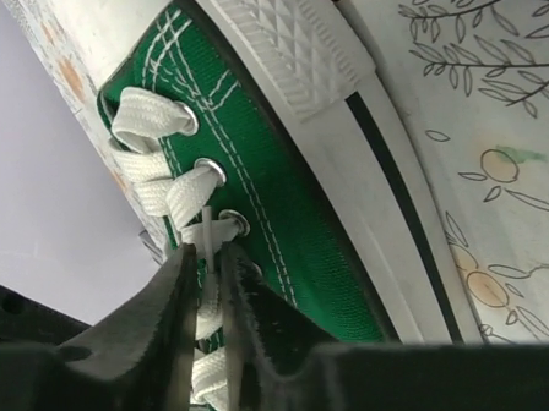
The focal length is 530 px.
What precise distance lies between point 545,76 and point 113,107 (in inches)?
4.53

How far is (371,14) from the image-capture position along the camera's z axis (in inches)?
4.42

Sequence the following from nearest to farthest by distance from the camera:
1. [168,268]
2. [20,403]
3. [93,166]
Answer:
[20,403]
[168,268]
[93,166]

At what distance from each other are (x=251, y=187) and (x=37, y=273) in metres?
0.651

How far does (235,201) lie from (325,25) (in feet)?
0.165

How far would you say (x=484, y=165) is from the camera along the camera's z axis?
4.47 inches

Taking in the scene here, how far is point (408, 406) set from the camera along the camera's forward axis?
0.033m

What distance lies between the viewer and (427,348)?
36 millimetres

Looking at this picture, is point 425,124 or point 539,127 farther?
point 425,124

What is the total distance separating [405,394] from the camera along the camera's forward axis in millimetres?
34

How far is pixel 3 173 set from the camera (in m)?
0.650

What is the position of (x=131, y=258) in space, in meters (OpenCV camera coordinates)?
(-0.209, 0.078, 0.757)

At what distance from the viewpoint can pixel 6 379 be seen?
0.104 feet

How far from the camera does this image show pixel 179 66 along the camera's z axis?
117 mm

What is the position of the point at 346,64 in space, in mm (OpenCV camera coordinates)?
(15, -30, 113)

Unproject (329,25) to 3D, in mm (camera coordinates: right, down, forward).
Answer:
(11, -38, 112)

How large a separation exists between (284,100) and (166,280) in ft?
0.149

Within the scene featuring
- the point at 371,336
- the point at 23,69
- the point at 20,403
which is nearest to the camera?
the point at 20,403

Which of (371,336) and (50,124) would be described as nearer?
(371,336)

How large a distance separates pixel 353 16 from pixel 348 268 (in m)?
0.058

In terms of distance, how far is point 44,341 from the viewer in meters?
0.174

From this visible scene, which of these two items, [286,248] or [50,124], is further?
[50,124]

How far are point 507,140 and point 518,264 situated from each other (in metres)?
0.034
